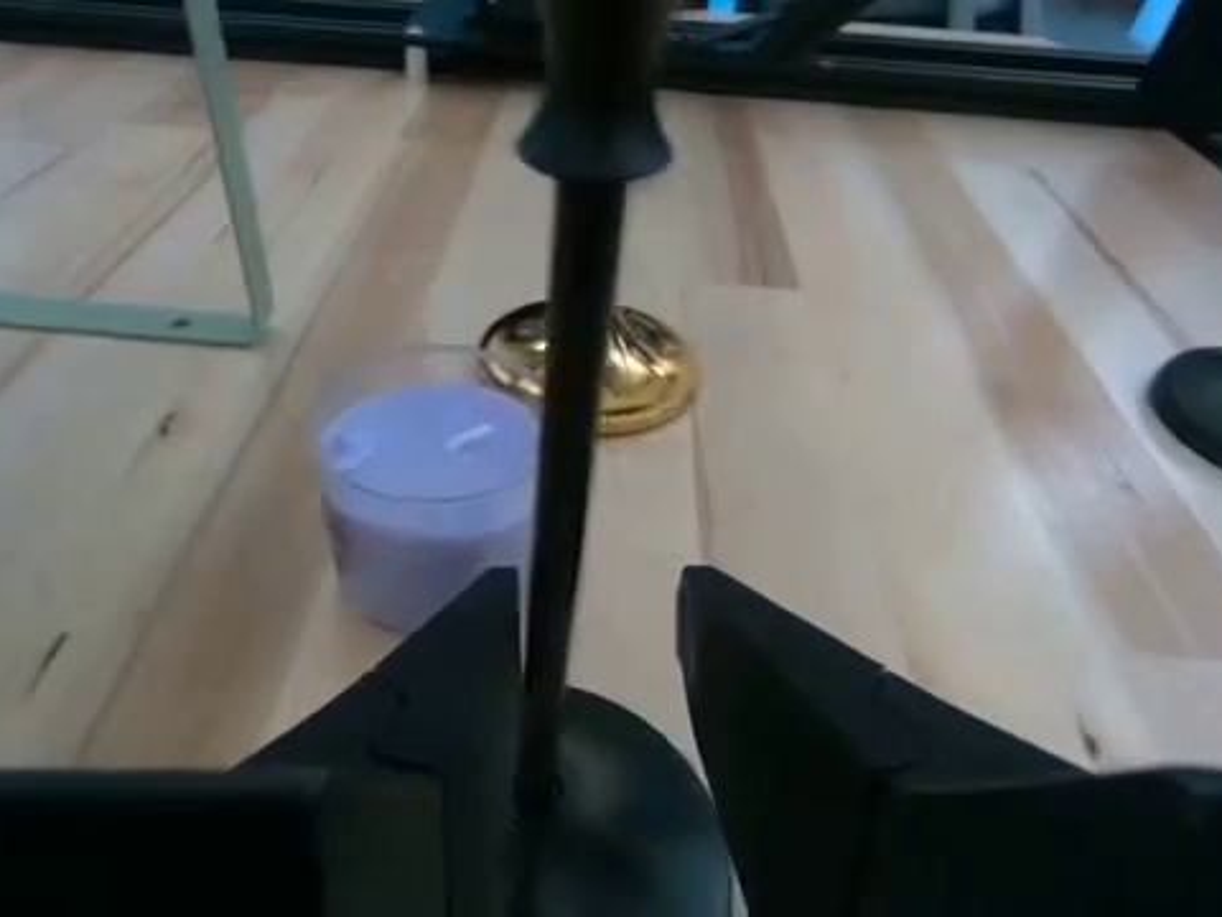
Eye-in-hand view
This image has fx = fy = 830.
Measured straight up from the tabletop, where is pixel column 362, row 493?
Its height is 3.6 cm.
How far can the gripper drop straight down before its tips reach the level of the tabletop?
The drop is 6.8 cm.
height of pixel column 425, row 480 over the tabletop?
Its height is 3.7 cm.
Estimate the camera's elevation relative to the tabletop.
It's 15.5 cm up.
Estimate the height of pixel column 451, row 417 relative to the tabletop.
Its height is 3.8 cm.
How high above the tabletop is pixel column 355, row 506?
It's 3.5 cm up.
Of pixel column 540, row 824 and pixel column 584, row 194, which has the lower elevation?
Pixel column 540, row 824 is lower.
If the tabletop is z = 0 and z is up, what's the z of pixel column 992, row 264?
Its height is 0.0 cm.
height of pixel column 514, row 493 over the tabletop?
It's 3.7 cm up.
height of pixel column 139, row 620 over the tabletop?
Its height is 0.0 cm.
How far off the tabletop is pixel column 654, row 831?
Its height is 1.7 cm.
